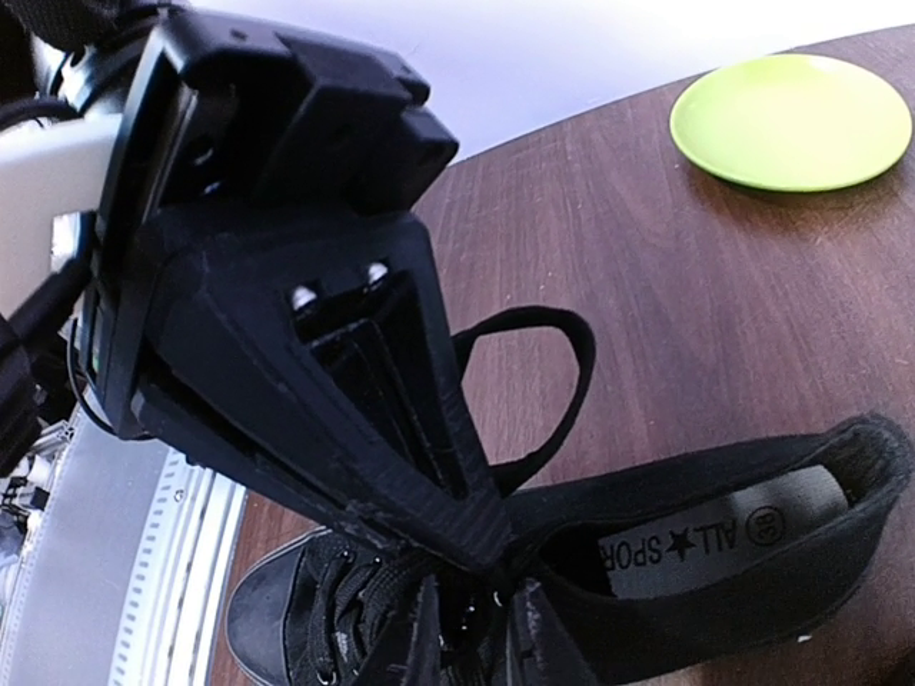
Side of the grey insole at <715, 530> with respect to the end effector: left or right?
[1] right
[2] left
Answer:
[1]
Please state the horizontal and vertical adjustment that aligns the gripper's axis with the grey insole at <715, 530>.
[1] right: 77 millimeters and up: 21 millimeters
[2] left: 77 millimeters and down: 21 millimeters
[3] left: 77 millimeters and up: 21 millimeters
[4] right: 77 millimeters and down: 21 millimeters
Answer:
[4]
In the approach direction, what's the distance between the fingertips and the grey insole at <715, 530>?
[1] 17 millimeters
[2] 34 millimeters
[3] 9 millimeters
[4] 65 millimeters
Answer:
[2]
